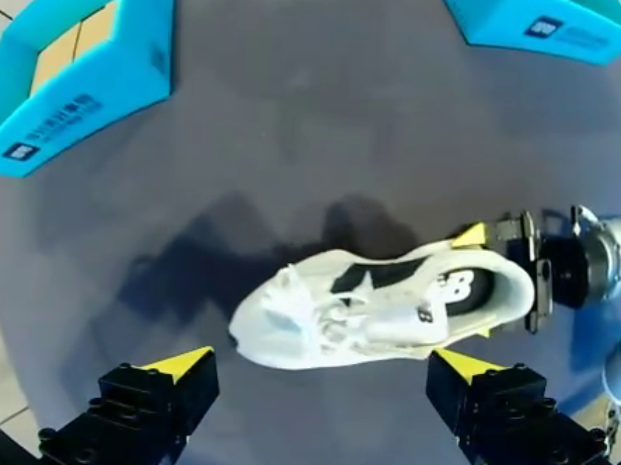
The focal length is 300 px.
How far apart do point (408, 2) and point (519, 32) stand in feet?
0.539

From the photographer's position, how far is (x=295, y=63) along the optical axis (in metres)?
0.321

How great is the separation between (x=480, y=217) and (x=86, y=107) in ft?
1.661

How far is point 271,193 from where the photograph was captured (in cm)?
32.3

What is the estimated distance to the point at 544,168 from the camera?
12.08 inches

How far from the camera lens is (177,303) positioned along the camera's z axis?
0.328 meters

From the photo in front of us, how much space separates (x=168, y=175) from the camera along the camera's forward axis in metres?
0.328

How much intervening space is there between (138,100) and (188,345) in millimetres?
317

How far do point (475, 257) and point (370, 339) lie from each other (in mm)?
118

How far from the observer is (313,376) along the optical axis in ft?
1.052

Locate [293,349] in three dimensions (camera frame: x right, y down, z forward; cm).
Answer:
(-1.6, 10.7, 25.6)

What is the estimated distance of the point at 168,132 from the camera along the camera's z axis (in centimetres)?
32.8

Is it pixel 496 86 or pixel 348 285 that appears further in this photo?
pixel 496 86

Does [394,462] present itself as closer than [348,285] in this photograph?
No

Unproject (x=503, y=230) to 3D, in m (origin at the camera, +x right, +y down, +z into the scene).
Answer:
(0.200, -0.003, 0.260)

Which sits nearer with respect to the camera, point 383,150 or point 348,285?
point 348,285

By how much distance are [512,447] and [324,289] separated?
0.719 ft

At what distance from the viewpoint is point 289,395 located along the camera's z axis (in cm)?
32.2

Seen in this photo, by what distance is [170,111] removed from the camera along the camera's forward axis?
32.7 centimetres

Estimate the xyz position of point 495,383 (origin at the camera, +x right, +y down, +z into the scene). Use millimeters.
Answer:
(53, 43, 65)

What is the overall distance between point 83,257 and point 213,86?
29.9cm
